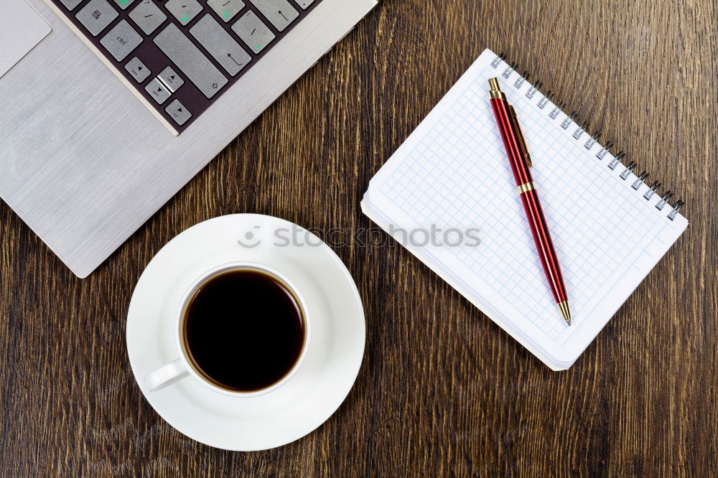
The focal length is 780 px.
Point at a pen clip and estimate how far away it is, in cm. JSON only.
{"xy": [520, 136], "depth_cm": 43.4}
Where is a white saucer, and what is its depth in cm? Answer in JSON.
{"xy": [319, 360], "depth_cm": 42.9}
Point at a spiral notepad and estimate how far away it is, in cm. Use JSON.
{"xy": [491, 210], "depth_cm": 43.5}
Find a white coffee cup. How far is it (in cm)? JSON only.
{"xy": [184, 359], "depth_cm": 39.4}
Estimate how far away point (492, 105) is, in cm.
43.6
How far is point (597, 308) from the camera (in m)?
0.427
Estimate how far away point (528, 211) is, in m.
0.428
